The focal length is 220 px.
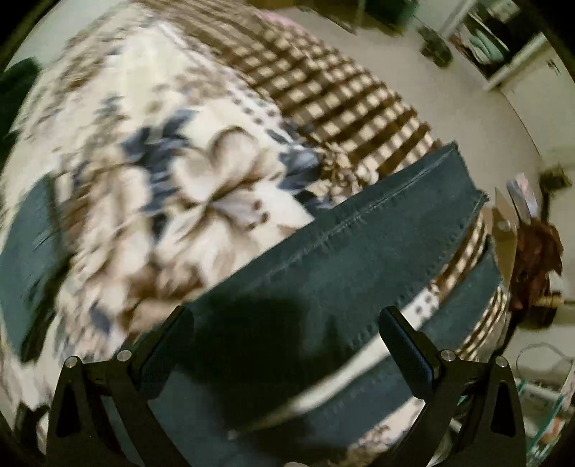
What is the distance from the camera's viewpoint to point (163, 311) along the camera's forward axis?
0.21 m

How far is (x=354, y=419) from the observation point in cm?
20.0

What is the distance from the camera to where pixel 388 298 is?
0.23m

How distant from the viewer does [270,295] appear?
0.721 ft

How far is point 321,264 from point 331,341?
0.09m

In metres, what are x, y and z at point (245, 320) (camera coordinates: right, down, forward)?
(-0.043, 0.082, 0.212)

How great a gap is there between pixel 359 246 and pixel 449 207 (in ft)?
0.55

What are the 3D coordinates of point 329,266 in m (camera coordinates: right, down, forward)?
(0.046, 0.026, 0.229)

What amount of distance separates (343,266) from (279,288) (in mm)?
74

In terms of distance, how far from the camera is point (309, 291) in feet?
0.73

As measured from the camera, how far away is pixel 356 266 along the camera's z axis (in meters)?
0.23

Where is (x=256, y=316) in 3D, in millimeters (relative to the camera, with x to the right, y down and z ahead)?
(-31, 78, 214)

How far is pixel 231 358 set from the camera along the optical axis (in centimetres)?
20.2

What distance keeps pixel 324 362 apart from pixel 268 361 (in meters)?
0.06

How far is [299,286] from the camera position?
8.81 inches

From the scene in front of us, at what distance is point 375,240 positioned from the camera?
0.779 ft
